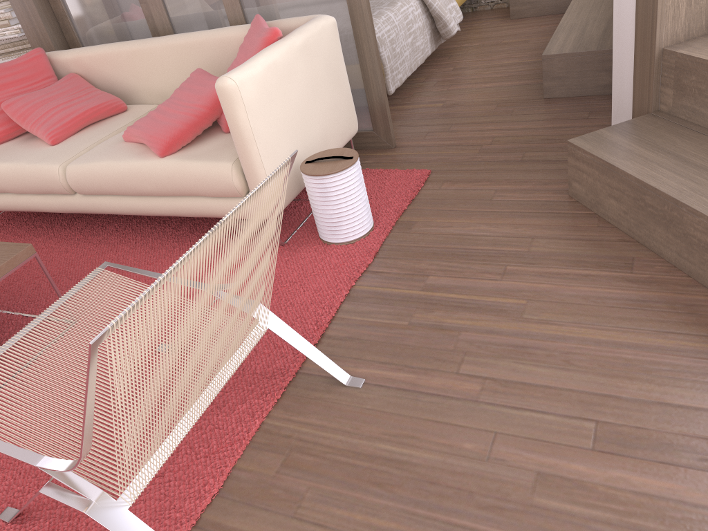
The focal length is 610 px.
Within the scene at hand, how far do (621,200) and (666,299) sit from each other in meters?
0.44

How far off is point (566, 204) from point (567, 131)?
0.72 m

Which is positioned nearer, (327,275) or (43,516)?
(43,516)

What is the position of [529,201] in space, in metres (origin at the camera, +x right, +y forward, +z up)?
(0.72, 2.50, 0.26)

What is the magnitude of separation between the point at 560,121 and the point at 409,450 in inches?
83.8

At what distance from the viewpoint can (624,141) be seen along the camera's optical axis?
88.2 inches

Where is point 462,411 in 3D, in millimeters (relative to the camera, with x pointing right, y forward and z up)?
(293, 1658, -395)

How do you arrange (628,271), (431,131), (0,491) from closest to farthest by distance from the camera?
(0,491) → (628,271) → (431,131)

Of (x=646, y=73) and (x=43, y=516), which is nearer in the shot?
(x=43, y=516)

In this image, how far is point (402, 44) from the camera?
3.82 meters

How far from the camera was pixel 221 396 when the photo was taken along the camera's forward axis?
1.90 metres

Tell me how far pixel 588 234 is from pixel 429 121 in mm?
1496

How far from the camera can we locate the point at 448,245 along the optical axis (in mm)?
2360

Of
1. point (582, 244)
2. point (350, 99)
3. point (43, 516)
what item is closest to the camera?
point (43, 516)

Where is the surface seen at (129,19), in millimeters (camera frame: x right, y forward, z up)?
(-1317, 3598, 1442)

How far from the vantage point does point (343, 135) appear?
2921 mm

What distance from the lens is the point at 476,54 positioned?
4339mm

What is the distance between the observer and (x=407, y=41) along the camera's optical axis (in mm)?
3882

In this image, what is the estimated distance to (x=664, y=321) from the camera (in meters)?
1.78

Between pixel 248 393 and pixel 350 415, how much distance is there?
35 cm

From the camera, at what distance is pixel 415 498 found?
1.47 meters

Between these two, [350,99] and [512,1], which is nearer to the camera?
[350,99]

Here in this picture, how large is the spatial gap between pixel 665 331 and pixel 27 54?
352 cm
